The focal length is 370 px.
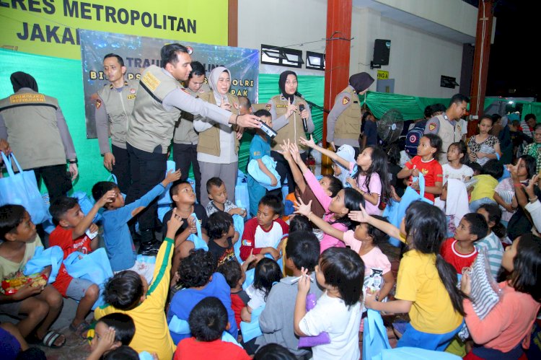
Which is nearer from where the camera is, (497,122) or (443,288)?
(443,288)

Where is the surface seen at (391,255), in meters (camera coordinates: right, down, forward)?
(1.34, 0.83, 4.09)

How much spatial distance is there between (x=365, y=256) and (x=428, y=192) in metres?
1.67

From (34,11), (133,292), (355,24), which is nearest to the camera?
(133,292)

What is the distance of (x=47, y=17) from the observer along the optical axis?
3.90m

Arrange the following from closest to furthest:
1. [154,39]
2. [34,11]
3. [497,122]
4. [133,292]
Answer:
[133,292] → [34,11] → [154,39] → [497,122]

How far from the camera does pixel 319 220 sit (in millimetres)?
2725

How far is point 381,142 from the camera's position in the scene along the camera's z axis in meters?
6.76

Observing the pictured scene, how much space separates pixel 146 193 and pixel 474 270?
8.59 feet

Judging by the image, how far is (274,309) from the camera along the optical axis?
78.5 inches

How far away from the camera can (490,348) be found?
6.52ft

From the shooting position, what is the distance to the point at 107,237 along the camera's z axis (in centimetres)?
297

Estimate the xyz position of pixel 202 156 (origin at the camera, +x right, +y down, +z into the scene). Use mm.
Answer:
(-718, -243, 3887)

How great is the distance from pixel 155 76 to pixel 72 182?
5.79 ft

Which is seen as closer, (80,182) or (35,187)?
(35,187)

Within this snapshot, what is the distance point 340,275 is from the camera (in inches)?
69.2

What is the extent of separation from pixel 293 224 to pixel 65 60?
3109 millimetres

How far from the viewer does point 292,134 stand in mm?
4367

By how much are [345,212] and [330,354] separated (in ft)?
3.91

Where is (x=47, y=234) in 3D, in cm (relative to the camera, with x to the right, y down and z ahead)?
(-221, 54, 366)

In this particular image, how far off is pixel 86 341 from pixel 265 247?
1.47 m

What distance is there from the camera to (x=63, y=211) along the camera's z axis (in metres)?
2.76

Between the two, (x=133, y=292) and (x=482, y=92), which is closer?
(x=133, y=292)
